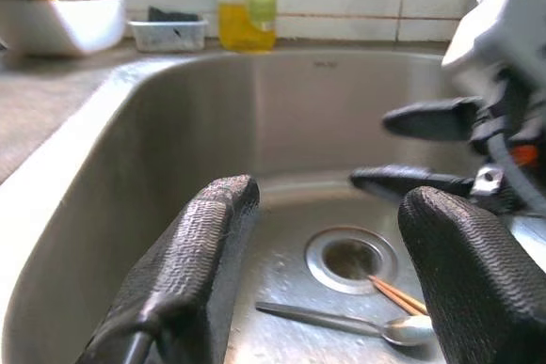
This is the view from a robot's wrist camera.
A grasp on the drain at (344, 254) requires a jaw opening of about 103 millimetres.
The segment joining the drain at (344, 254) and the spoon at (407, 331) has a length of 119 millimetres.
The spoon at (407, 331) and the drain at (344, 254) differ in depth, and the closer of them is the spoon.
